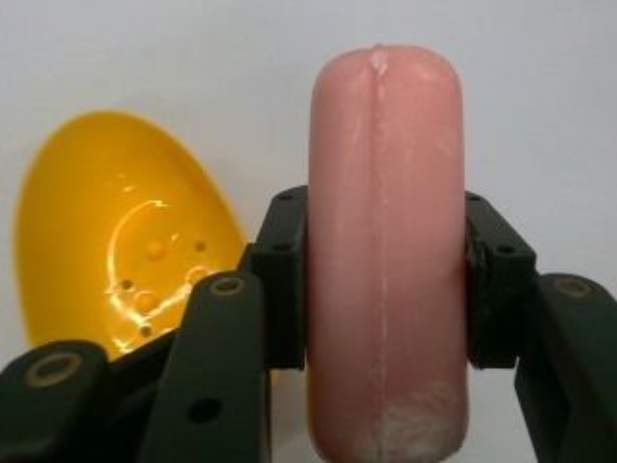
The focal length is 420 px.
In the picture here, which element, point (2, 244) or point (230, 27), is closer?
point (2, 244)

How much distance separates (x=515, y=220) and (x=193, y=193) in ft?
0.500

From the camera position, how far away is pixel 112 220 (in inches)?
6.73

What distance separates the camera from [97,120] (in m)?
0.156

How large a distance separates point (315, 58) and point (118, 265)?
140mm

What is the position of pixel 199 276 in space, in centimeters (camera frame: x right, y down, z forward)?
(-4.3, 1.8, 17.2)

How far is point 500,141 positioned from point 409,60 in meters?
0.155

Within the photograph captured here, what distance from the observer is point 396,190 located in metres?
0.079

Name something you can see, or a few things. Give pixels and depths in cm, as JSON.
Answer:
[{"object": "yellow bowl", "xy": [112, 242], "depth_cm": 17.1}, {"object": "pink sausage", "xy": [384, 261], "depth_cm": 7.9}]

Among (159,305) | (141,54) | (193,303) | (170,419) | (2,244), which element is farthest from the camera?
(141,54)

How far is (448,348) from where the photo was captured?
79mm

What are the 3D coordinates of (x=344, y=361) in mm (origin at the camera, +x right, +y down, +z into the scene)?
(7, 25, 80)

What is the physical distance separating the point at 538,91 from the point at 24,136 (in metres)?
0.263

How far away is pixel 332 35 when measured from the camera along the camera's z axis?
0.226 m

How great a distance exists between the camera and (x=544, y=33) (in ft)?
0.748

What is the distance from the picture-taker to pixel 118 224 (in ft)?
0.563

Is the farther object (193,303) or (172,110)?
(172,110)

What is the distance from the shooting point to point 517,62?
0.732ft
